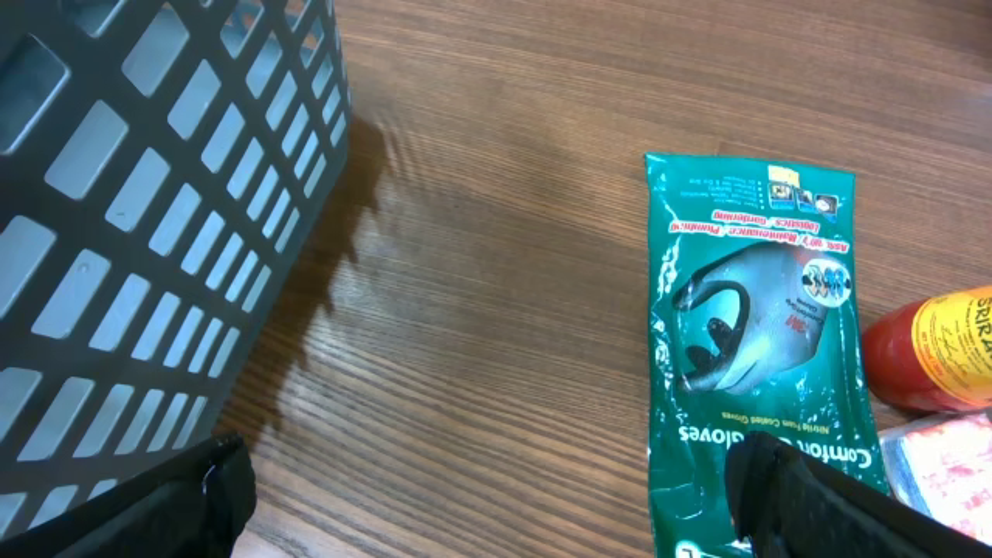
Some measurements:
If your gaze crosses the photo side to side and lands on the teal packet at pixel [755, 343] earlier than the red bottle at pixel [927, 343], which edge is it heading toward, left or right? right
If someone pokes the left side of the red bottle at pixel [927, 343] from the camera's perspective, does it slide closer or farther with respect to the teal packet at pixel [755, 343]? farther
